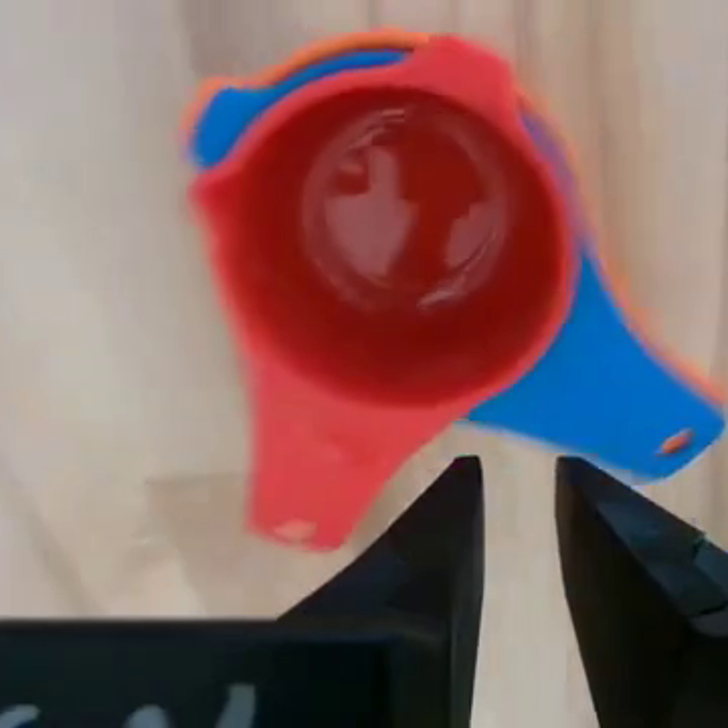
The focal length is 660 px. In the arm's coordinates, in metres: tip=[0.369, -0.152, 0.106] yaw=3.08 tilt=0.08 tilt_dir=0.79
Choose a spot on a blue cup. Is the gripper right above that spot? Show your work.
Blue cup: pixel (601, 395)
Going straight down, the gripper lands at: (520, 384)
Error right in the picture ≈ 0.021 m
Error up in the picture ≈ -0.011 m
Picture right, in the arm's axes = (cos(yaw), sin(yaw)) = (cos(3.08), sin(3.08)) = (-0.998, 0.062)
Picture up, in the arm's axes = (-sin(yaw), cos(yaw)) = (-0.062, -0.998)
Move = error right × picture right + error up × picture up = 0.021 × (-0.998, 0.062) + (-0.011) × (-0.062, -0.998) = (-0.020, 0.012) m
Target = tip + move = (0.369, -0.152) + (-0.020, 0.012) = (0.349, -0.140) m
Length of the move = √((-0.020)² + 0.012²) = 0.023 m
Lined up (within 0.02 m)? 0.023 ≥ 0.02, so no
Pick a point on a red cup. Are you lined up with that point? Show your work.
Red cup: pixel (399, 225)
Going straight down, the gripper lands at: (520, 384)
Error right in the picture ≈ -0.033 m
Error up in the picture ≈ 0.025 m
Picture right, in the arm's axes = (cos(yaw), sin(yaw)) = (cos(3.08), sin(3.08)) = (-0.998, 0.062)
Picture up, in the arm's axes = (-sin(yaw), cos(yaw)) = (-0.062, -0.998)
Move = error right × picture right + error up × picture up = -0.033 × (-0.998, 0.062) + 0.025 × (-0.062, -0.998) = (0.031, -0.027) m
Target = tip + move = (0.369, -0.152) + (0.031, -0.027) = (0.400, -0.179) m
Length of the move = √(0.031² + (-0.027)²) = 0.041 m
Lined up (within 0.02 m)? 0.041 ≥ 0.02, so no
